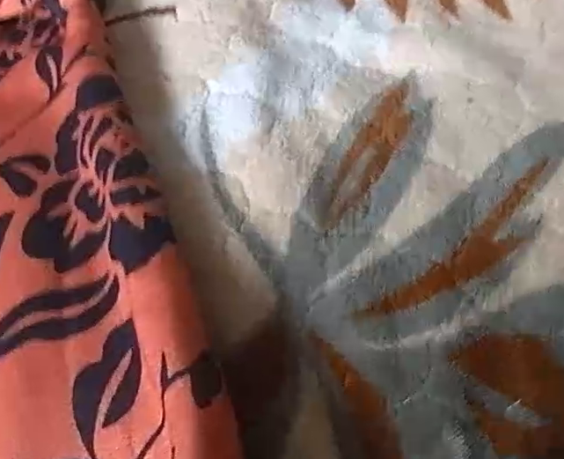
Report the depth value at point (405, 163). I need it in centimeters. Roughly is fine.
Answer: About 14 centimeters
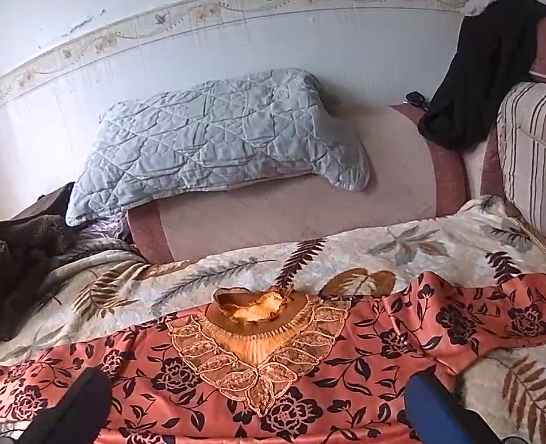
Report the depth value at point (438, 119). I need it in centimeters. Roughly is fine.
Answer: About 76 centimeters
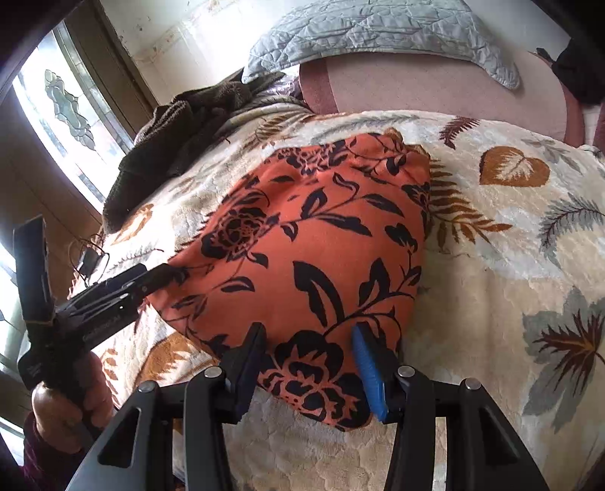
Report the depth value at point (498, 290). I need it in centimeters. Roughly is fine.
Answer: About 15 centimeters
